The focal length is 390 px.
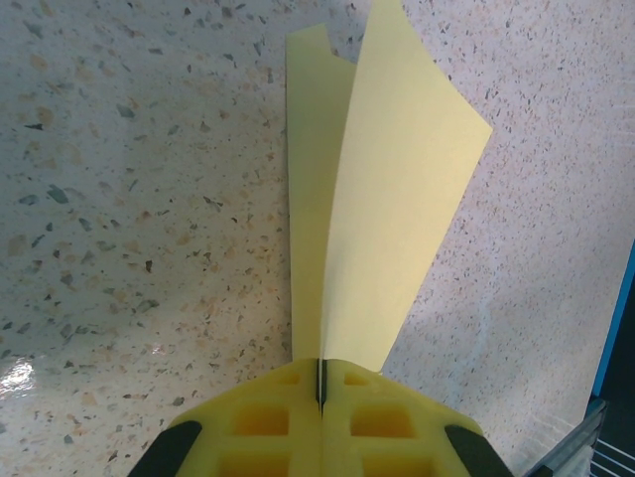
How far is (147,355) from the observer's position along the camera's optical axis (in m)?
0.117

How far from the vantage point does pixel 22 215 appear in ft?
0.296

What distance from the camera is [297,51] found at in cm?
12.5

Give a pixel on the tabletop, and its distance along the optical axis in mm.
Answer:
(516, 189), 243 mm

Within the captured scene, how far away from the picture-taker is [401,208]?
0.166 meters

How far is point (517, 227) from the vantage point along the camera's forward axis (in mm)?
256

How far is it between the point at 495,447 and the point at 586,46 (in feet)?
1.037

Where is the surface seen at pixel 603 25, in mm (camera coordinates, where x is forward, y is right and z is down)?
(272, 203, -151)

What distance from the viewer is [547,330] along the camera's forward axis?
13.35 inches

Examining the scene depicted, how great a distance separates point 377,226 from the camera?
156 millimetres

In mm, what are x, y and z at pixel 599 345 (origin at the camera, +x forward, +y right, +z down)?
(475, 351, 133)

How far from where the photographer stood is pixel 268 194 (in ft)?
0.429

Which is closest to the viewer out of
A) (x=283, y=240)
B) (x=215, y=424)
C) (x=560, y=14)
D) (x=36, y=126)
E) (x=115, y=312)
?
(x=215, y=424)

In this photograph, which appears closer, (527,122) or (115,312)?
(115,312)

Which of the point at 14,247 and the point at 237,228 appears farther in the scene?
the point at 237,228

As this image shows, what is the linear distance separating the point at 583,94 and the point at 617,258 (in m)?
0.252

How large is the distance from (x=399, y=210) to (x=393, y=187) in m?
0.012

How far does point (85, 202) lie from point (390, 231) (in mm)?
112
